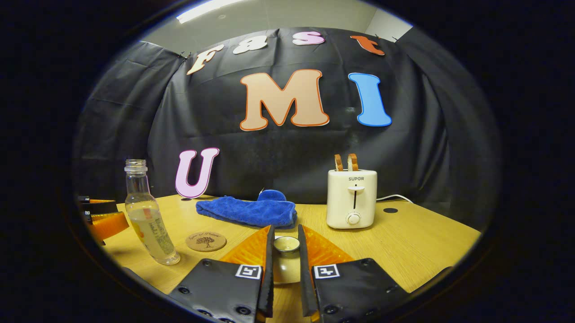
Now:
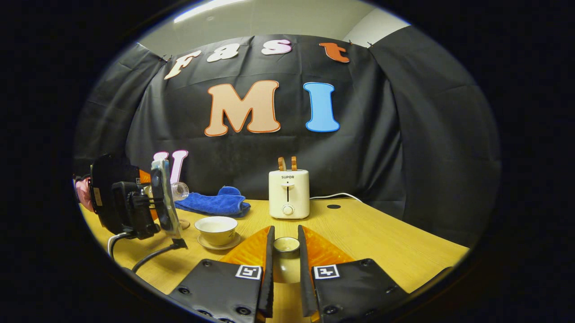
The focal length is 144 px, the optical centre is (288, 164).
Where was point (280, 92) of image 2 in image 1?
[324, 82]
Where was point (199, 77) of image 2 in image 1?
[227, 69]
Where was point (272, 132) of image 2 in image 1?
[320, 126]
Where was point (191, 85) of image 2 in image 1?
[219, 77]
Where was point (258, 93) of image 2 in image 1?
[299, 82]
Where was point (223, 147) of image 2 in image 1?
[261, 144]
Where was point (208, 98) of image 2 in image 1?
[241, 89]
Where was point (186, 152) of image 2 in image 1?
[217, 150]
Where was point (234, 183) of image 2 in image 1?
[274, 184]
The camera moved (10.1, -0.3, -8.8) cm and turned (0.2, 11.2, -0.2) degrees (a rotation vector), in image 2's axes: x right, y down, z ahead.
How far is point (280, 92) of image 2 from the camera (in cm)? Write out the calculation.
Same point in image 1: (324, 82)
Lens distortion: too large to triangulate
Estimated depth ~ 66.4 cm
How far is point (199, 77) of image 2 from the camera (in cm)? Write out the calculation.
Same point in image 1: (227, 69)
Lens distortion: too large to triangulate
Estimated depth ~ 63.8 cm
